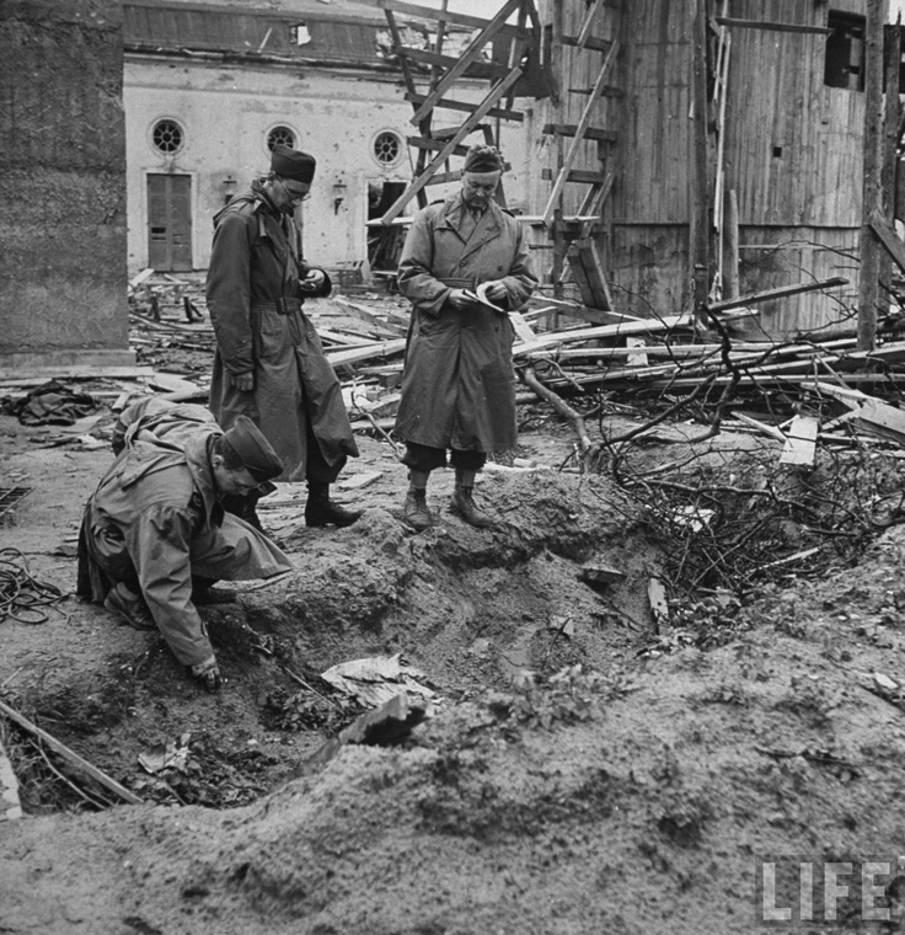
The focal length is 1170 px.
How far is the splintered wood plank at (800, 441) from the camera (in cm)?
815.6
